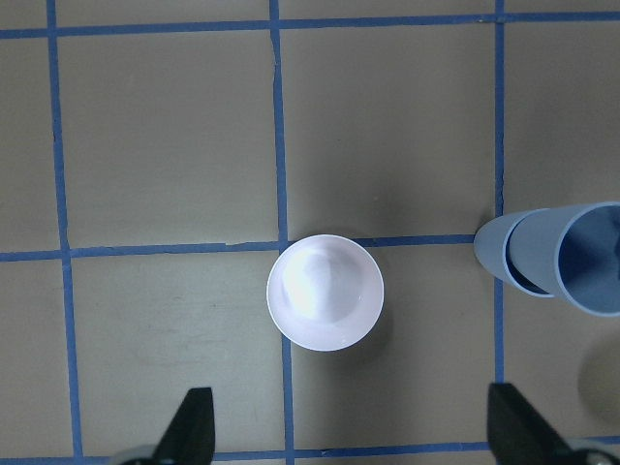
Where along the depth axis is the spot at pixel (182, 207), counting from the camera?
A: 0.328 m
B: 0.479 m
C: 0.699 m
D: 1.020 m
B
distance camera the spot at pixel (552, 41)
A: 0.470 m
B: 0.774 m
A
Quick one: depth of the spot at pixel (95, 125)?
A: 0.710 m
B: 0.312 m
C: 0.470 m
C
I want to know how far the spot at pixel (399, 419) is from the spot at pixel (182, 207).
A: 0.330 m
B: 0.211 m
A
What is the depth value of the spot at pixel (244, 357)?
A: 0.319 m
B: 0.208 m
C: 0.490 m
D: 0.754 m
C
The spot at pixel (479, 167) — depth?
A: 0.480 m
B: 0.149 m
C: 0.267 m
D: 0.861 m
A
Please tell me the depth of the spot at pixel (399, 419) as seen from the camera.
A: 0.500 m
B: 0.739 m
A
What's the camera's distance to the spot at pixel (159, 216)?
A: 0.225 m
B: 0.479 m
B
